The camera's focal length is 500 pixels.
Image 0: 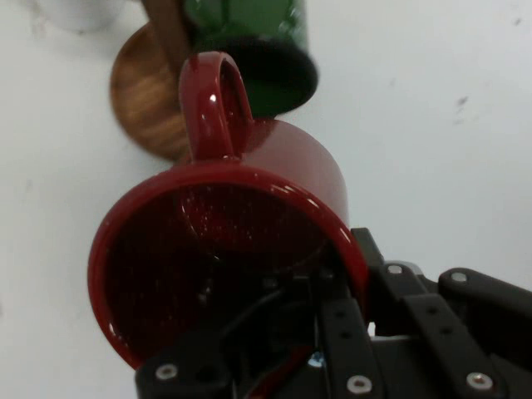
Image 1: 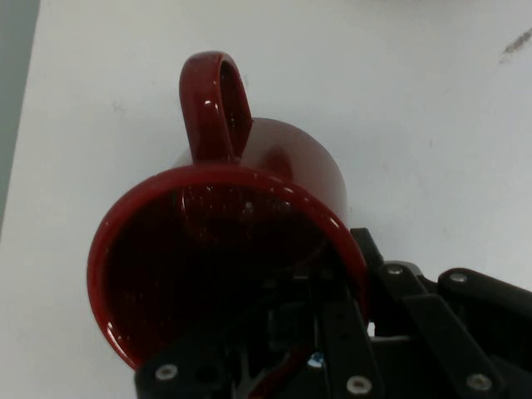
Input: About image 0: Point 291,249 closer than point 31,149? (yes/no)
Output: Yes
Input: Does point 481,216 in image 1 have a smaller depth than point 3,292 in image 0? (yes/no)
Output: Yes
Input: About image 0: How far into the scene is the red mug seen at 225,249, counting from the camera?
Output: 0.230 meters
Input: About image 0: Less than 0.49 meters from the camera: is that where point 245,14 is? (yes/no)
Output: Yes
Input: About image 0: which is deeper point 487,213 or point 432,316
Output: Point 487,213
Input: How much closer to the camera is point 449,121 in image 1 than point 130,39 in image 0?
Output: 0.106 meters
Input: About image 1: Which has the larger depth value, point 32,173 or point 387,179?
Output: Point 32,173
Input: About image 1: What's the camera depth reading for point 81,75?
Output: 0.366 meters
